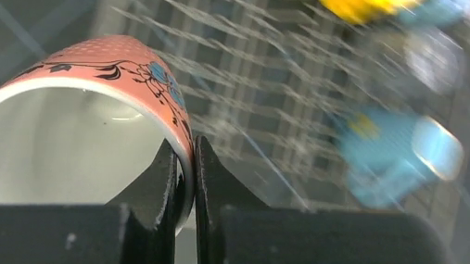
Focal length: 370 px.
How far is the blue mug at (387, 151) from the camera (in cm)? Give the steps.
Actual size ≈ 11.7 cm
Edges: (348, 169), (443, 127)
Apparent size = √((443 − 348)² + (169 − 127)²) = 104 px
Depth = focal length × actual size / apparent size = 370 × 11.7 / 104 = 41.6 cm
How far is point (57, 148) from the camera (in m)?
0.167
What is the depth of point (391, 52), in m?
0.430
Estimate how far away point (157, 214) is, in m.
0.073
